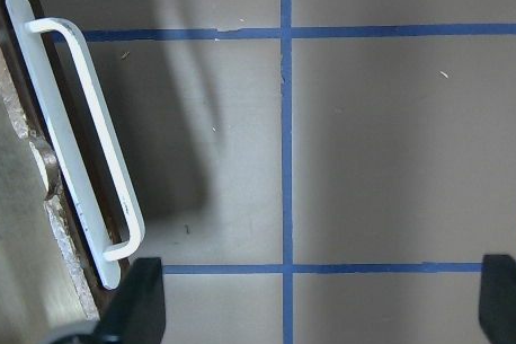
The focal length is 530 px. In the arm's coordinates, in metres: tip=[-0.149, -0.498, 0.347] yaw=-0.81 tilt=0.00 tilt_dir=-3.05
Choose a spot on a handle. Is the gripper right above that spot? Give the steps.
Handle: at (29, 28)
Spot straight below the gripper: (304, 104)
Gap right in the picture ≈ -0.172 m
Gap up in the picture ≈ 0.074 m
Picture right, in the arm's axes = (cos(yaw), sin(yaw)) = (cos(-0.81), sin(-0.81)) = (0.689, -0.724)
Picture up, in the arm's axes = (-sin(yaw), cos(yaw)) = (0.724, 0.689)
Move = gap right × picture right + gap up × picture up = -0.172 × (0.689, -0.724) + 0.074 × (0.724, 0.689) = (-0.065, 0.176) m
Target = tip + move = (-0.149, -0.498) + (-0.065, 0.176) = (-0.214, -0.322) m
Distance to move = √((-0.065)² + 0.176²) = 0.188 m
Lined up (within 0.02 m)? 0.188 ≥ 0.02, so no
